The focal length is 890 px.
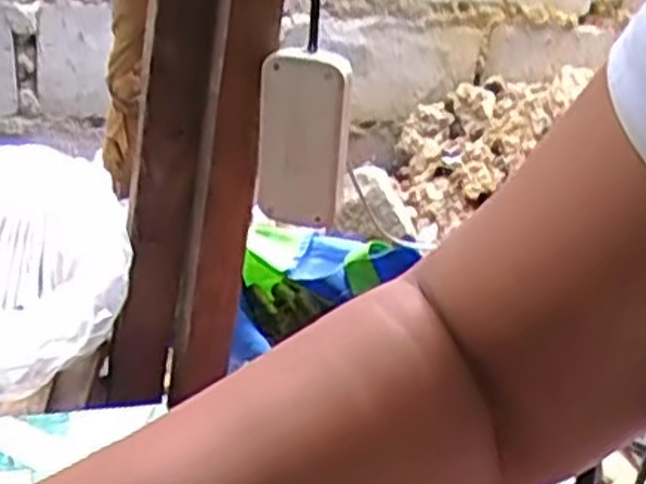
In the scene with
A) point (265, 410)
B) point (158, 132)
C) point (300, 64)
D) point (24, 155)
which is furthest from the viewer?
point (24, 155)

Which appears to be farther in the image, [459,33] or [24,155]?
[459,33]

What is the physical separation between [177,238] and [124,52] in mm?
197

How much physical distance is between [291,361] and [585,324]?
101 millimetres

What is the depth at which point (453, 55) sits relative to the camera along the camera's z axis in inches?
67.33

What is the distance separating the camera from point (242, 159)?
64.6cm

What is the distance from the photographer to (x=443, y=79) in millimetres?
1728

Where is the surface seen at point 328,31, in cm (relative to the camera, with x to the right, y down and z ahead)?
(1.0, -36.9, 157.4)

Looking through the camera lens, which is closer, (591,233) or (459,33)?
(591,233)

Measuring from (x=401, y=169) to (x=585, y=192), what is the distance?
4.543 feet

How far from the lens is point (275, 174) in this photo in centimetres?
62.0

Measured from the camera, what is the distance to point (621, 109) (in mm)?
274

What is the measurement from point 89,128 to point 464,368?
147.0 centimetres

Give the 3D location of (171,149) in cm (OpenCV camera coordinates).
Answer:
(-11.2, -6.9, 66.0)

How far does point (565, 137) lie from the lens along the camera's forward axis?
30.4 cm

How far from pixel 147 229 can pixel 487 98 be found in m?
1.151

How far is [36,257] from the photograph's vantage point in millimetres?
711

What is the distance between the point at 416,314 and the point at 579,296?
6.2 cm

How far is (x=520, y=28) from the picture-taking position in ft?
5.613

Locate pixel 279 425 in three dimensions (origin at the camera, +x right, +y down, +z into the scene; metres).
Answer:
(-0.014, 0.058, 0.281)

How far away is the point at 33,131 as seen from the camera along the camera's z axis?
1570mm

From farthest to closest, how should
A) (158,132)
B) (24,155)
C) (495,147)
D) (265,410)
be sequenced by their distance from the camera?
(495,147) > (24,155) > (158,132) > (265,410)

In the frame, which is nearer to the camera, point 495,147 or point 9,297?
point 9,297
